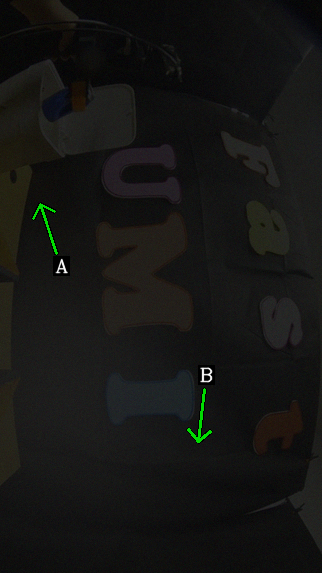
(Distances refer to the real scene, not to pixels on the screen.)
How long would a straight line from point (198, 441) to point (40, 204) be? 39.0 inches or so.
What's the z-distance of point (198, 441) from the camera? 26.2 inches from the camera.
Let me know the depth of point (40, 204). The camera is 31.0 inches from point (40, 204).
